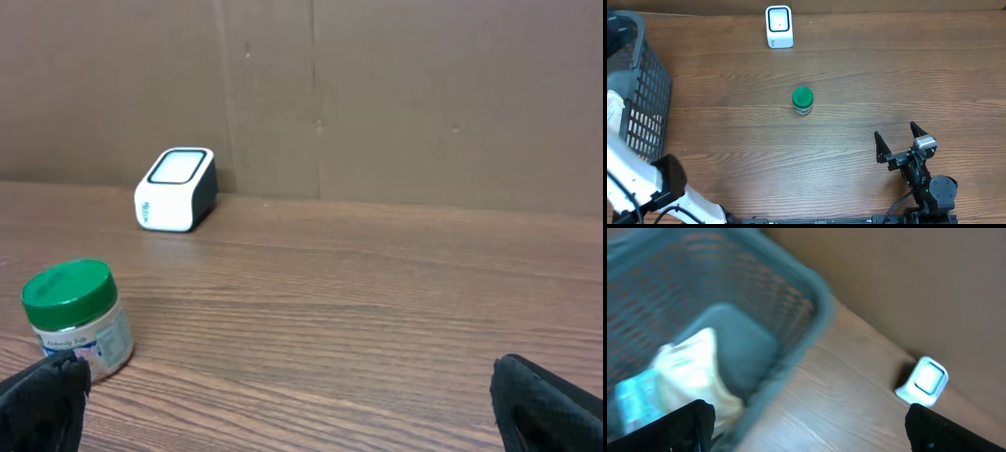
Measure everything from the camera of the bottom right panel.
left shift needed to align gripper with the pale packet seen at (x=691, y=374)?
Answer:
Yep
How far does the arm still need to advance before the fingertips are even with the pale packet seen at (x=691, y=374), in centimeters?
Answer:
Approx. 28 centimeters
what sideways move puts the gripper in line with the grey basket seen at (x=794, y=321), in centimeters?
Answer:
3 centimeters to the left
